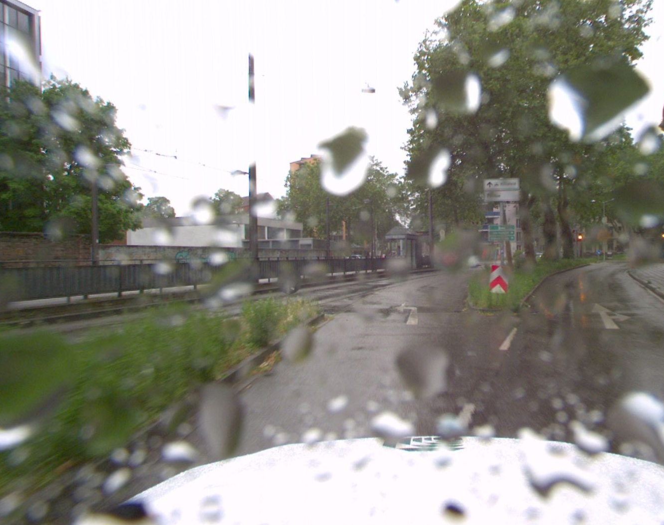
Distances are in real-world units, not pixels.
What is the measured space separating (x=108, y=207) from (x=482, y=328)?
82.1 ft

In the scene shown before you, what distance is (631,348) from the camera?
274 inches

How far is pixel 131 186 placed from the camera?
37.2 metres

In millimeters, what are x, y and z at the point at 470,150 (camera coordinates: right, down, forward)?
(6514, -5092, 21424)

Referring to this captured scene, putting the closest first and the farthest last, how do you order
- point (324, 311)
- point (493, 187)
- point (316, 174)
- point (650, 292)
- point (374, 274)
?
1. point (324, 311)
2. point (650, 292)
3. point (493, 187)
4. point (374, 274)
5. point (316, 174)

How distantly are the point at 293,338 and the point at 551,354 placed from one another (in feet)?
26.0

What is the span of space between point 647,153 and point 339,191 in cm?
4582

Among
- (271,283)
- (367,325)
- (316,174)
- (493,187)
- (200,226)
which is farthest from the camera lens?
(316,174)

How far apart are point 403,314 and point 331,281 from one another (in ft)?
36.3

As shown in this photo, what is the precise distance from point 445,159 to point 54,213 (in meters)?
22.6

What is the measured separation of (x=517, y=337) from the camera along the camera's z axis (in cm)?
1264

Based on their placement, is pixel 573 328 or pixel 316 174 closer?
pixel 573 328

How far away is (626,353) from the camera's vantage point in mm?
6666

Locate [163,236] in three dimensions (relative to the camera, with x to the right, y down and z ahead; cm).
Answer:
(-1456, -231, 4703)

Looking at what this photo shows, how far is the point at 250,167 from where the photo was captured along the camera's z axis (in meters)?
19.8

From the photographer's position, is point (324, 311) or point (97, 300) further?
point (97, 300)

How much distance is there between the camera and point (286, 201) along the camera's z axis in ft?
253

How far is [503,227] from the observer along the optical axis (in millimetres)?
17990

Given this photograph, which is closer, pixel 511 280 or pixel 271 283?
pixel 511 280

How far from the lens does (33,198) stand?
30.1 meters

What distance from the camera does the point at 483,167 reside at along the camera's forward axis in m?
21.6

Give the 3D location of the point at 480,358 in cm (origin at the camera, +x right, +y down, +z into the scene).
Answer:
(417, 263, 1290)

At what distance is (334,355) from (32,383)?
12.5ft
